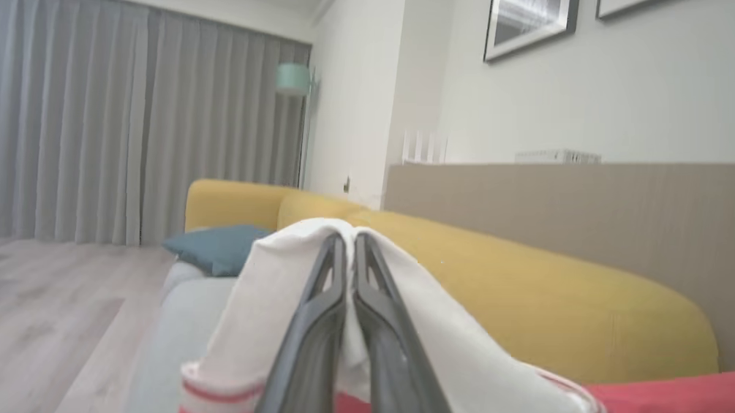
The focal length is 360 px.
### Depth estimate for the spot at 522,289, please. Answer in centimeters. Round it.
Roughly 63 cm.

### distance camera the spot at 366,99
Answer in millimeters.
Around 2099 mm.

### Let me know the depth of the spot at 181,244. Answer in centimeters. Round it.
149 cm, roughly.

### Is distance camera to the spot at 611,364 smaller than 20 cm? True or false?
False.

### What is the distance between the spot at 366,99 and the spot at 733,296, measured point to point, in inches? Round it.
Straight line: 71 in.

